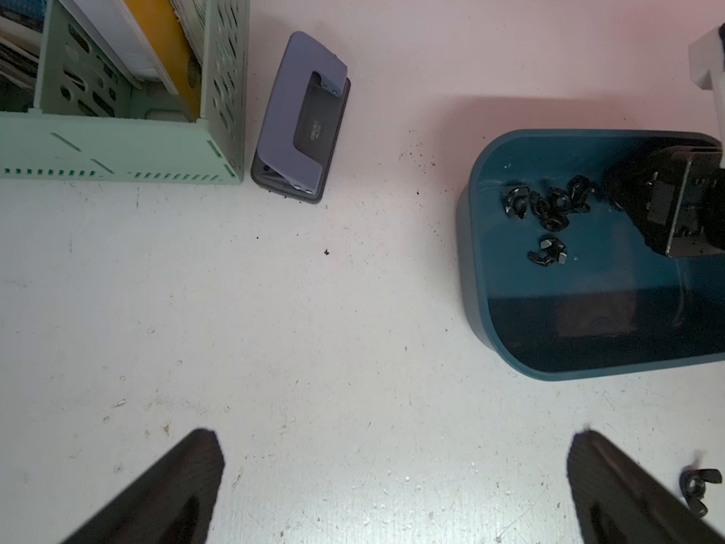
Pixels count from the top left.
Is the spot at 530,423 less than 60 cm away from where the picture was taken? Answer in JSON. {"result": true}
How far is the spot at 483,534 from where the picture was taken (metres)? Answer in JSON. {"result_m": 0.287}
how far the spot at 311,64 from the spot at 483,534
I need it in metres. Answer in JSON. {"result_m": 0.354}
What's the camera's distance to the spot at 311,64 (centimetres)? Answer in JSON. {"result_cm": 26.3}
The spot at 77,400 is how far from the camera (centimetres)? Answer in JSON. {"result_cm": 27.1}
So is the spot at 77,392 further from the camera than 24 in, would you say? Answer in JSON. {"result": false}
